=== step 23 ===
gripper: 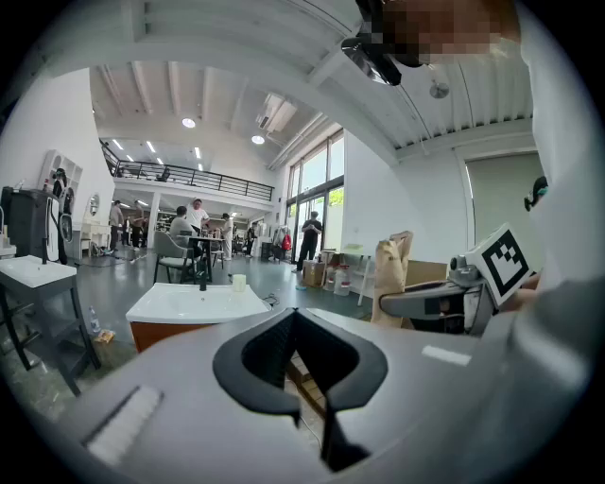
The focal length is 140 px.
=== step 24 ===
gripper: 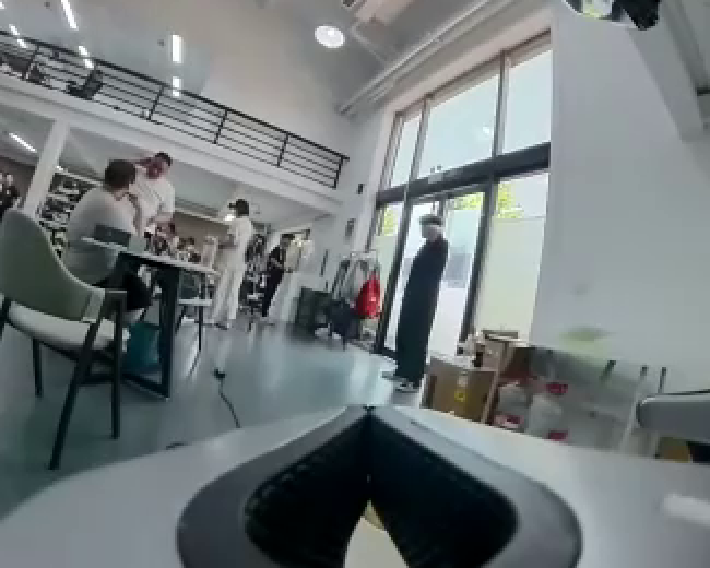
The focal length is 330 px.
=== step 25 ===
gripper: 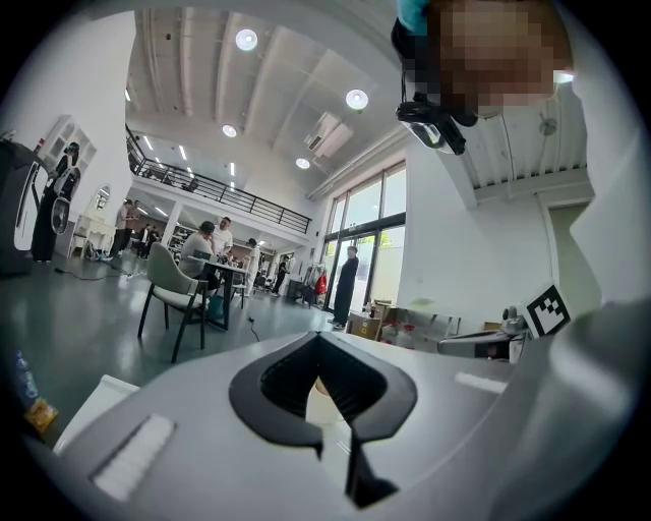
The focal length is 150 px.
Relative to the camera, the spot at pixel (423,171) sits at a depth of 2.74 m.
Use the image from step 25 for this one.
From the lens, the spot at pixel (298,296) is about 5.92 m away.
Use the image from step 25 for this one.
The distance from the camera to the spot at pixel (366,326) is 2.12 m.
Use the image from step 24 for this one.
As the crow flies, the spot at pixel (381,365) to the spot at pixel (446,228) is 2.01 m.
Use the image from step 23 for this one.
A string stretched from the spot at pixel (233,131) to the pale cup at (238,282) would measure 7.85 m.
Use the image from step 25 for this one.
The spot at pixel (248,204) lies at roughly 5.74 m from the camera.
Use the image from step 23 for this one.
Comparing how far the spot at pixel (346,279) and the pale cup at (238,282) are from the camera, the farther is the spot at pixel (346,279).
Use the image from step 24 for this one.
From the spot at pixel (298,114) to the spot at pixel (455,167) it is 3.87 m.
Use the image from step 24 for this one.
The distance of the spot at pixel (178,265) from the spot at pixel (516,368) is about 2.41 m.
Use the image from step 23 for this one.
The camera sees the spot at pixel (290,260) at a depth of 5.79 m.
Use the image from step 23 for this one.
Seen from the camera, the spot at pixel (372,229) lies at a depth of 2.64 m.
